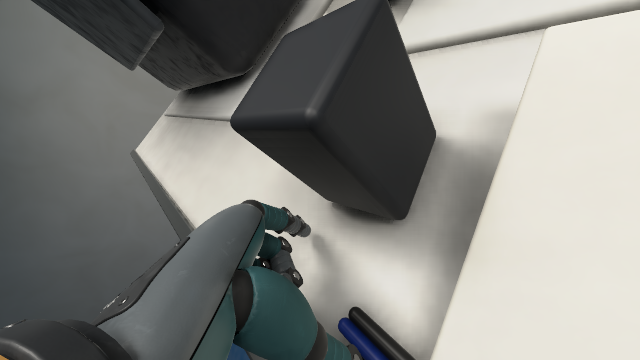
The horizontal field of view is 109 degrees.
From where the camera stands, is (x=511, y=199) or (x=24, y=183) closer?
(x=511, y=199)

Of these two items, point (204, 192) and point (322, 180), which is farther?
point (204, 192)

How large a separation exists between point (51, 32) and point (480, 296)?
99.03 inches

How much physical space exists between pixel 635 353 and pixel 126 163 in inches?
98.43

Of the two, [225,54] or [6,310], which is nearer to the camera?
[225,54]

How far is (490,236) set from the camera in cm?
11.8

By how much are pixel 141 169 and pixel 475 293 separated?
100.4 centimetres

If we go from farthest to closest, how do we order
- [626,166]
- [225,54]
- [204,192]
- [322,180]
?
[225,54] > [204,192] > [322,180] > [626,166]

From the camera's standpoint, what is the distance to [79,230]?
179.0 cm

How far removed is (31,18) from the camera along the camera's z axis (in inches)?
56.51

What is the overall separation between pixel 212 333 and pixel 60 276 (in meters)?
2.704

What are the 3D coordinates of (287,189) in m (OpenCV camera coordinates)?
(-0.042, 0.012, 0.293)

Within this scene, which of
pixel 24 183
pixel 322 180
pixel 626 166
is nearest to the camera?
pixel 626 166

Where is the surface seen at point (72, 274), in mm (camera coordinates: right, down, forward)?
(-1963, 750, 1818)

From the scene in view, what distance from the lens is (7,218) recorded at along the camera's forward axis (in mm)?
1541

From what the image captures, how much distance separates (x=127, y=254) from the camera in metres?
2.032

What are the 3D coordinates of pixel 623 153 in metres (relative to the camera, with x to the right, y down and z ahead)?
(0.130, -0.011, 0.098)

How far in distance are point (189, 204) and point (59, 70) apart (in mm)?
2033

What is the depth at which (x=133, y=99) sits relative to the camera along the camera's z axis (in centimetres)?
183.8

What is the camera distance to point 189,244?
3.71 inches

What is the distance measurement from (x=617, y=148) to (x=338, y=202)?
16.7 cm

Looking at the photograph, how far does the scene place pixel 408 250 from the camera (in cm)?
17.3

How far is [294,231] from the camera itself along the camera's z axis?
195 millimetres
